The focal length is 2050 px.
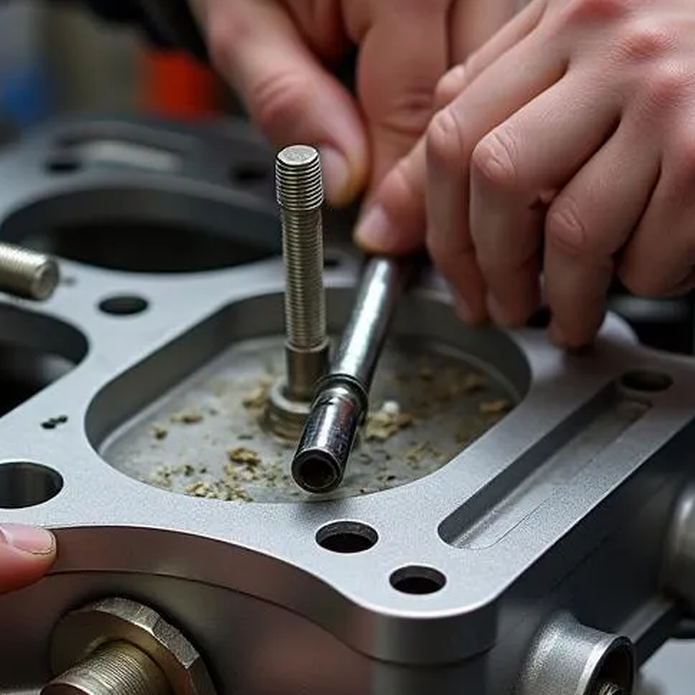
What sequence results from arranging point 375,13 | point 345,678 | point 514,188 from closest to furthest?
point 345,678 → point 514,188 → point 375,13

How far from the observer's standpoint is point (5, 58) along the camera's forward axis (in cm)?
223

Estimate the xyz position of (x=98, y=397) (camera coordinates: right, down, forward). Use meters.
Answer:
(-0.07, 0.01, 0.60)

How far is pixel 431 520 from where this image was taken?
53 centimetres

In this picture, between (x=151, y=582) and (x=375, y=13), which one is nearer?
(x=151, y=582)

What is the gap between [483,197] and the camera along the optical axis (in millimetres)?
607

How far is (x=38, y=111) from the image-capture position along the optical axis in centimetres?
219

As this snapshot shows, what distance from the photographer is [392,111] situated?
717mm

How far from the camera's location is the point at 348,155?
0.71m

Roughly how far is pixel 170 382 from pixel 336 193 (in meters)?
0.11

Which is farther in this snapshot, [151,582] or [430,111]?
[430,111]

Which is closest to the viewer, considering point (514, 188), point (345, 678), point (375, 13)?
point (345, 678)

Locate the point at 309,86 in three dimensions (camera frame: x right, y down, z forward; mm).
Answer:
(-13, -91, 720)

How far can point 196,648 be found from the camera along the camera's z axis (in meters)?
0.53

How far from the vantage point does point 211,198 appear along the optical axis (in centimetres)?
74

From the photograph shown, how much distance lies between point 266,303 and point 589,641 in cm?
19

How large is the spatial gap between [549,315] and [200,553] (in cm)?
17

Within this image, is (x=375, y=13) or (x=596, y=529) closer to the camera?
(x=596, y=529)

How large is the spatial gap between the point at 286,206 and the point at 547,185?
0.08 m

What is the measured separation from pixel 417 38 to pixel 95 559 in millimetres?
257

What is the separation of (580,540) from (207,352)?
6.6 inches

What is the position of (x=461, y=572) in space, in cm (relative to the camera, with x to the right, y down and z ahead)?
(3, 6, 51)

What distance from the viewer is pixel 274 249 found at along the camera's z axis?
0.73 metres
